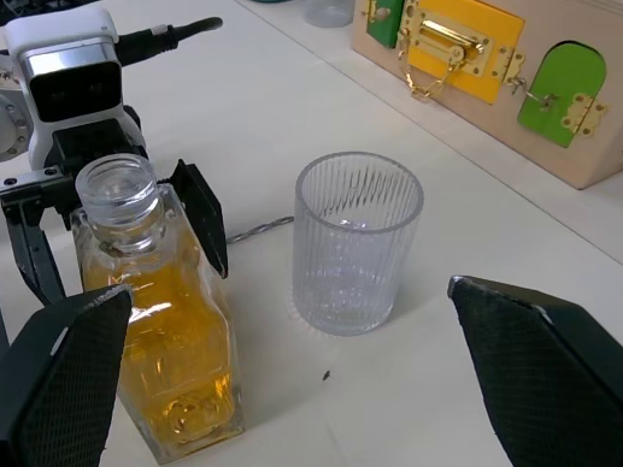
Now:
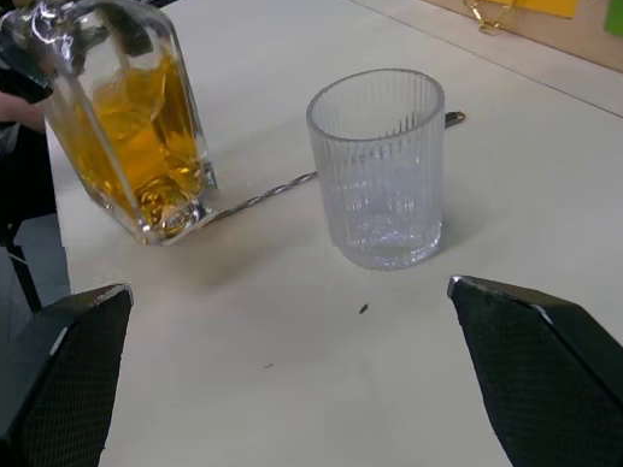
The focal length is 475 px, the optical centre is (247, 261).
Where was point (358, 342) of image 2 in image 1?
[325, 408]
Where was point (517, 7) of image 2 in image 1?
[447, 83]
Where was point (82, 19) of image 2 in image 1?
moved
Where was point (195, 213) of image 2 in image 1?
moved
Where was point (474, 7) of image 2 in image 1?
[407, 73]
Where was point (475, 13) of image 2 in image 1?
[407, 78]
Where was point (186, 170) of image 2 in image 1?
moved
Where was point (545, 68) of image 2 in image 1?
[468, 143]
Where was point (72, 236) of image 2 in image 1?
[7, 270]
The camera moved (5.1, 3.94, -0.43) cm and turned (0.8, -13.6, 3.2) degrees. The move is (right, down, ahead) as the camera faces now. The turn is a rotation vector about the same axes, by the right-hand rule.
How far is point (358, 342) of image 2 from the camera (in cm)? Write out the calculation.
Match in image 1: (325, 408)
Lens distortion: small
With the camera's turn undone = (325, 408) rotated by (-0.8, 13.6, -3.2) degrees = (458, 418)
Shift in x = 458 - 358 = 100 px
Pixels from centre = 458 - 247 = 211 px
Depth = (focal length * move right - pixels from centre * move ahead) / shift = (475 * 5.1 - 211 * (-0.43)) / 100 = (2422.5 - (-90.73)) / 100 = 2513.23 / 100 = 25.1 cm
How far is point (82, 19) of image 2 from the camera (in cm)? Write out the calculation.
Match in image 1: it moved, so can't triangulate
Estimated depth: about 20.2 cm
